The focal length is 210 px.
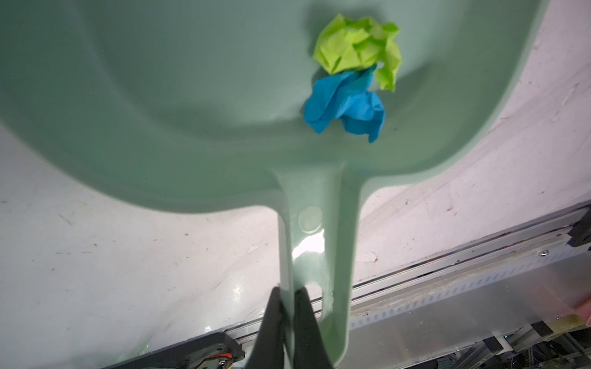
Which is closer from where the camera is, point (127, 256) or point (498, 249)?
point (127, 256)

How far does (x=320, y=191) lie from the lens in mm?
74

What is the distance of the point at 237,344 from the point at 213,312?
87mm

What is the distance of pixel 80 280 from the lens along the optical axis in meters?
0.138

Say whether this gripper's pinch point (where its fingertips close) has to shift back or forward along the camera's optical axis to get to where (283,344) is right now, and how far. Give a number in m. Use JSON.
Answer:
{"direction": "back", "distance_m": 0.022}

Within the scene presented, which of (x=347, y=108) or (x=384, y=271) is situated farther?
(x=384, y=271)

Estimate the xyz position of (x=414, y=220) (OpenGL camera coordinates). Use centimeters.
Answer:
(9.9, -2.9, -16.6)

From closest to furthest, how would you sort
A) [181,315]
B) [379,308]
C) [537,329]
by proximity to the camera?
[181,315], [379,308], [537,329]

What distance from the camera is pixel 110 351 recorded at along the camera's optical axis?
206 mm

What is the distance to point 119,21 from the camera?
0.064 metres

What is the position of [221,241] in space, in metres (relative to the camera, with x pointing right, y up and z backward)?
(-0.046, -0.038, -0.140)

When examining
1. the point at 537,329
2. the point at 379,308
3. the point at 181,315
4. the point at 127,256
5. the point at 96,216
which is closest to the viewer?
the point at 96,216

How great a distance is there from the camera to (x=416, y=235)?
17.9 cm

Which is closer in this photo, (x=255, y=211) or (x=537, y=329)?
(x=255, y=211)

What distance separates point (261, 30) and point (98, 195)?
108mm

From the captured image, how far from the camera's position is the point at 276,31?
0.239ft

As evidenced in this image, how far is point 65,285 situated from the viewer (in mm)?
139

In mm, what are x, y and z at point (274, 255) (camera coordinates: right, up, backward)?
(-12, -53, -159)

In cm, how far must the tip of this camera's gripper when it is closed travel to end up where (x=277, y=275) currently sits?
8.8

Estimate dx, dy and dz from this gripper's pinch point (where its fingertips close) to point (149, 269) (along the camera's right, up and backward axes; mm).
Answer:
(-97, -6, -50)

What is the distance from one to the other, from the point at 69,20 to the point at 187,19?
0.106ft

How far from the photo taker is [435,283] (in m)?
0.252

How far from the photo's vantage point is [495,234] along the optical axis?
0.206m

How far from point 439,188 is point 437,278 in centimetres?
15.8

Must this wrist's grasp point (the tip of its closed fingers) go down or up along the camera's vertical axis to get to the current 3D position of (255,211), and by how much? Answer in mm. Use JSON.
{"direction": "up", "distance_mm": 34}

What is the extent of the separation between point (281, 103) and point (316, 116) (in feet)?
0.051
